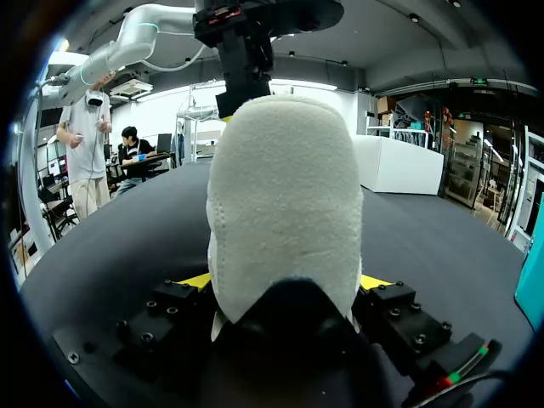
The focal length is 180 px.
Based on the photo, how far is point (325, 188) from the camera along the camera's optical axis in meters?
0.064

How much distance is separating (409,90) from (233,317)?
4992 millimetres

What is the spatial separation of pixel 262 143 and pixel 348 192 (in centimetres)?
3.8

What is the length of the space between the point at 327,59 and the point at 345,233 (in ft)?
17.601

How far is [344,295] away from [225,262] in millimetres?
52

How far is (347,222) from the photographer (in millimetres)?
65

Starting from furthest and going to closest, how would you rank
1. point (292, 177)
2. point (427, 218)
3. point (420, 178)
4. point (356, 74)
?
1. point (356, 74)
2. point (420, 178)
3. point (427, 218)
4. point (292, 177)

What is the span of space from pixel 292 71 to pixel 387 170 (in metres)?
4.740

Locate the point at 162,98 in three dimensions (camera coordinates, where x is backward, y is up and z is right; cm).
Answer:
(-342.7, 314.1, -345.2)

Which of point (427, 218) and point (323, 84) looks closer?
point (427, 218)

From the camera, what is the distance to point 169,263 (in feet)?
0.466

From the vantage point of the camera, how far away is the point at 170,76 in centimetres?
314.6

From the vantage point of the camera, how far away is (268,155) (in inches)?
2.45

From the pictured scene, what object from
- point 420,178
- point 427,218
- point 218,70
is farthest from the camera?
point 218,70

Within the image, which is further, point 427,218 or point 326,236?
point 427,218

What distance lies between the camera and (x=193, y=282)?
0.279 ft

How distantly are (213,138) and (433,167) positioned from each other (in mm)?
4599

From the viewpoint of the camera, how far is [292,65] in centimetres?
354.7

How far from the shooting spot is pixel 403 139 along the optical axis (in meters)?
2.913

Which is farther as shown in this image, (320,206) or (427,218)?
(427,218)

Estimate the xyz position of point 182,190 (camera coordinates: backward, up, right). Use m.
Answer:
(-0.364, 0.043, -0.237)

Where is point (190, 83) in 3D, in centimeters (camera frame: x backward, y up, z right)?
(-339.4, 334.8, -250.7)

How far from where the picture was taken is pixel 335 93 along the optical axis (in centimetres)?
409.5
